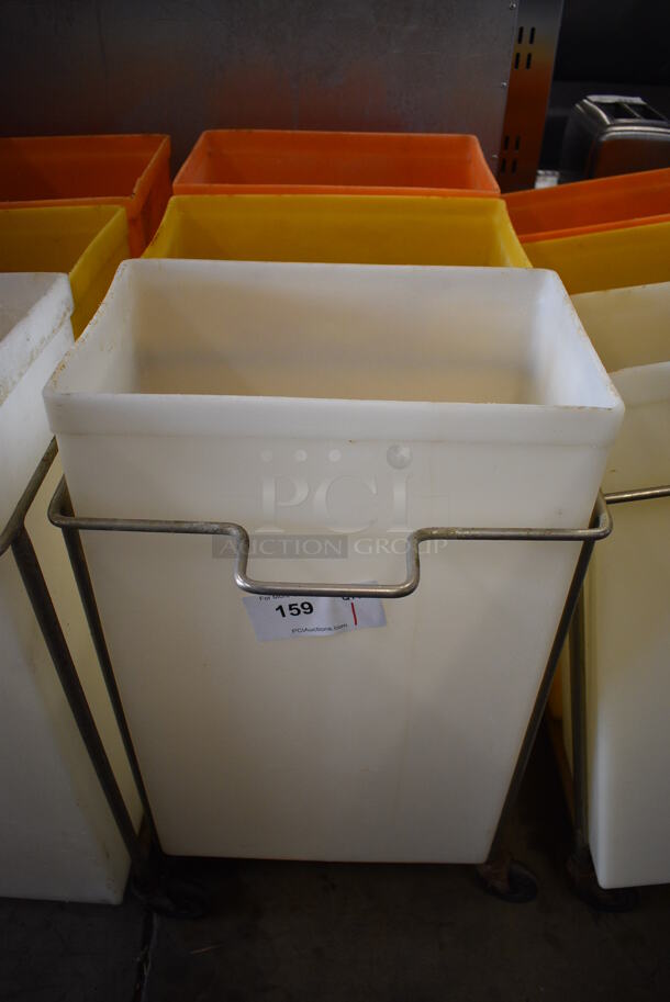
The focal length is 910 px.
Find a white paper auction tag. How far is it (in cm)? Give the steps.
Pixel: (311, 616)
Edges: (249, 616), (383, 615)
Span in pixels = sqrt((383 - 249)**2 + (616 - 615)**2) = 134 px
Actual span ~ 10.8 cm
Distance from the camera = focal length * actual span / span in pixels = 910 * 10.8 / 134 = 73.3 cm
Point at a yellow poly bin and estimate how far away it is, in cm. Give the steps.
Pixel: (338, 228)
Edges: (160, 225), (513, 232)
Span in pixels = sqrt((513 - 160)**2 + (232 - 225)**2) = 353 px
Actual span ~ 38.4 cm
Distance from the camera = focal length * actual span / span in pixels = 910 * 38.4 / 353 = 99.0 cm
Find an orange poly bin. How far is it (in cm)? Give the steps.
Pixel: (334, 165)
Edges: (185, 162), (488, 167)
Span in pixels = sqrt((488 - 185)**2 + (167 - 162)**2) = 303 px
Actual span ~ 39.8 cm
Distance from the camera = focal length * actual span / span in pixels = 910 * 39.8 / 303 = 119.5 cm
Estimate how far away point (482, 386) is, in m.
0.884
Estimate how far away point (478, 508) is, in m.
0.681
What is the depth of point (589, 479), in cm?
66.8
